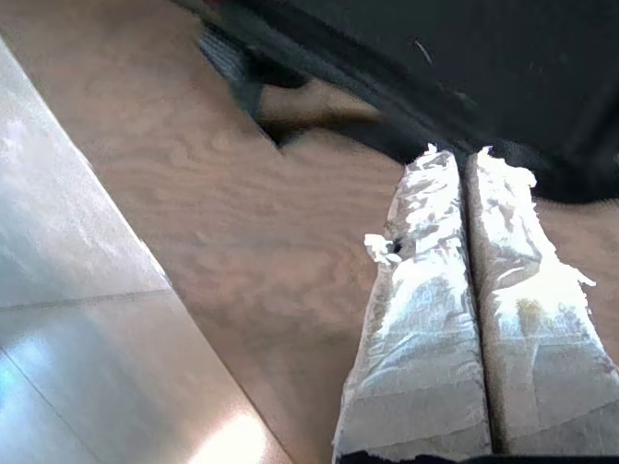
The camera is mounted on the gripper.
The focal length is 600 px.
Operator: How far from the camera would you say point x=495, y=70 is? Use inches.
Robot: About 7.5 in
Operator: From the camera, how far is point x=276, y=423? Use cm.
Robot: About 75.8 cm
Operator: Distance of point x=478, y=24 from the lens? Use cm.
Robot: About 18.4 cm
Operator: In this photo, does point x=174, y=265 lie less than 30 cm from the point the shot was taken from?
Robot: No
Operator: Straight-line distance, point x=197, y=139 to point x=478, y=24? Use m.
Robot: About 0.384 m
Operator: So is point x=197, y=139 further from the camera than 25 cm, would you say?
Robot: Yes
